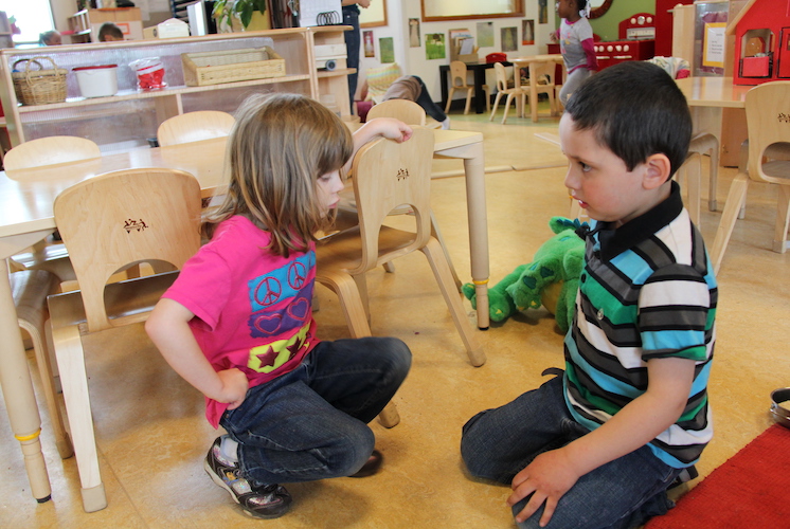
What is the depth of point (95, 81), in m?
3.08
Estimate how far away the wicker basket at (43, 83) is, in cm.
296.9
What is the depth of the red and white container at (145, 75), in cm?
325.6
